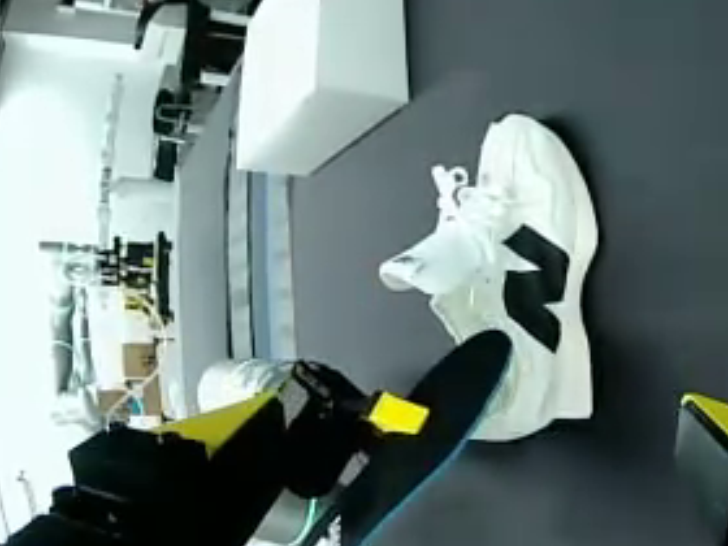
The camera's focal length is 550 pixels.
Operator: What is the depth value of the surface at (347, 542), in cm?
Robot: Somewhere near 35.2 cm.
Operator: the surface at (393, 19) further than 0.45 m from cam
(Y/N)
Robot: Y
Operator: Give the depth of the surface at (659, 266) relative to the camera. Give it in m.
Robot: Close to 0.383 m.
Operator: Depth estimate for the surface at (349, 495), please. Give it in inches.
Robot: 15.2 in, roughly.
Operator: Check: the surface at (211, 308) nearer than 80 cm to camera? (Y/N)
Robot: N
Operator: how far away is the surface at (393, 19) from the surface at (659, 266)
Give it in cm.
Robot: My estimate is 52.3 cm.
